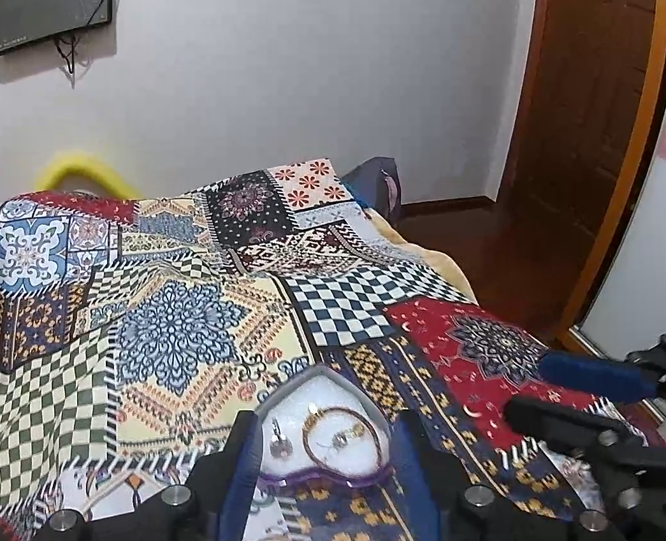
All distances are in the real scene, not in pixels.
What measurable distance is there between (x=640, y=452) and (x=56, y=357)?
47.7 cm

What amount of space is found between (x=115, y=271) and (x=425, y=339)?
1.370ft

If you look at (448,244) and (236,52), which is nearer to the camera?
(236,52)

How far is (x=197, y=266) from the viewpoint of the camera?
0.51 metres

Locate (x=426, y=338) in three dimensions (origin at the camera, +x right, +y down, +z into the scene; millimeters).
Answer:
(88, 62, 357)

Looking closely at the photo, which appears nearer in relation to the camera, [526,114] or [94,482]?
[94,482]

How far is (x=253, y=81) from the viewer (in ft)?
4.16

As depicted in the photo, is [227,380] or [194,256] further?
[194,256]

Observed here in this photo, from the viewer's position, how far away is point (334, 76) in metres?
1.40

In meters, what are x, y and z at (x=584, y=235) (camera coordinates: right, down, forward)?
(1.194, -0.206, 1.592)

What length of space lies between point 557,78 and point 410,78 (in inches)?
30.31

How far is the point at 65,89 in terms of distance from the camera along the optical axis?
0.95 m

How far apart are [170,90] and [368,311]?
1.15 m

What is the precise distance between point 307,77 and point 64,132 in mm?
886

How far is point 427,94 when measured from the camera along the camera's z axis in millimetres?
1627

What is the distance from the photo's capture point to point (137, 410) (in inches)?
10.45

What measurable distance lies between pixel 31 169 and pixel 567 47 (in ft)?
7.49

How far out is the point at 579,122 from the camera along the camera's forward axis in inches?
58.85

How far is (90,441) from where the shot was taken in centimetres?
22.5

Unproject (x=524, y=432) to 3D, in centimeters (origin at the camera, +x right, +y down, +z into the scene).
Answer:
(7.7, 6.2, 13.3)

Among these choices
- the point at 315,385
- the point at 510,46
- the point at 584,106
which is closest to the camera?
the point at 315,385

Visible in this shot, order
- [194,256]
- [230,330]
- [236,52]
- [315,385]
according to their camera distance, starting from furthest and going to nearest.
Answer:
[236,52] → [194,256] → [230,330] → [315,385]

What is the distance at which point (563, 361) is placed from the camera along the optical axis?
0.487 feet
